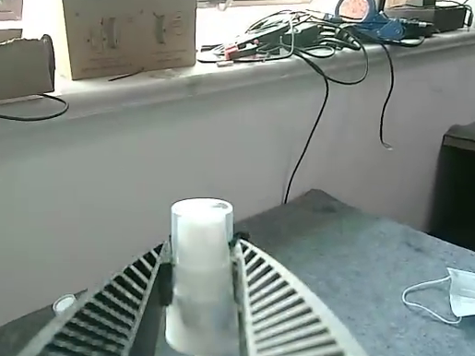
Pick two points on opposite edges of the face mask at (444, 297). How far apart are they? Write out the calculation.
Real size ≈ 6.9 cm
Opposite edges: (440, 320), (450, 268)
Size in the image = sqrt((450 - 440)^2 + (320 - 268)^2) = 53 px
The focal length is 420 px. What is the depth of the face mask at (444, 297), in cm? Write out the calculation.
Depth = focal length * real size / size in the image = 420 * 6.9 / 53 = 54.7 cm
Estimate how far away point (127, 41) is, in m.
0.521
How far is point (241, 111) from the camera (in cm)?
63.8
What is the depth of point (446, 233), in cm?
123.4
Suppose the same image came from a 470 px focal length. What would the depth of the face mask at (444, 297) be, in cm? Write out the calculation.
Depth = focal length * real size / size in the image = 470 * 6.9 / 53 = 61.2 cm
